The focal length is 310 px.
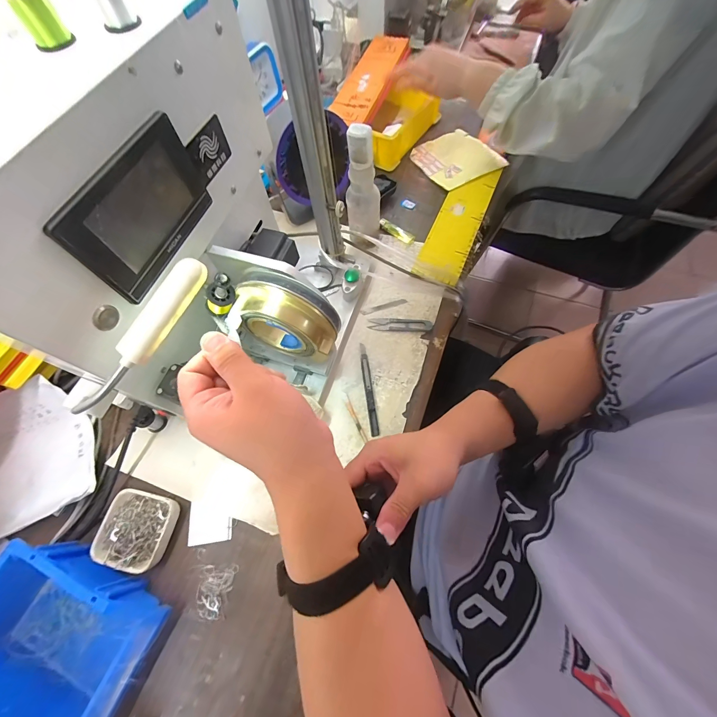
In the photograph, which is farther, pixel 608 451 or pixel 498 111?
pixel 498 111

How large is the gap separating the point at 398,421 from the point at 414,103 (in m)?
0.703

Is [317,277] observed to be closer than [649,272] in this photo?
Yes

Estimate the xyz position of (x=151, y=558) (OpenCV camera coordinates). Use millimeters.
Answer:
(-247, 238, 371)

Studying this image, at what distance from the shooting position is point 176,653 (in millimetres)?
349

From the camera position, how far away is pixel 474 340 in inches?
47.37

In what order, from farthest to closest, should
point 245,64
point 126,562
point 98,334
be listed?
point 126,562 → point 245,64 → point 98,334

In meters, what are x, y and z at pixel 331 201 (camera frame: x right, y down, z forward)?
(-0.037, -0.213, 0.421)

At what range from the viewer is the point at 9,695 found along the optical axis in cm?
30.5

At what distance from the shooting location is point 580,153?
21.25 inches

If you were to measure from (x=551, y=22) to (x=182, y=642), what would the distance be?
4.659 ft

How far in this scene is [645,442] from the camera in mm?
254

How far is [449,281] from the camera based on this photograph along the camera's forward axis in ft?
1.722

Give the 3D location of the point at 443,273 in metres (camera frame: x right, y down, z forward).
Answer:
(0.144, -0.144, 0.524)

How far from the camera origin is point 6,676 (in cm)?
31.8

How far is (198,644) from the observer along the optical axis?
0.353m

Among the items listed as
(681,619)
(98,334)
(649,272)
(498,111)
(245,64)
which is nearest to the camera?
(681,619)

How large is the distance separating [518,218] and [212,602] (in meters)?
0.975

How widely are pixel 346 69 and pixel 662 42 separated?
0.606m

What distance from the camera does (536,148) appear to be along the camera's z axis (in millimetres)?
531

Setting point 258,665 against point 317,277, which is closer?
point 258,665

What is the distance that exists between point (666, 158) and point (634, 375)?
754 millimetres

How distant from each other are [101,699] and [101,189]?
18.89 inches
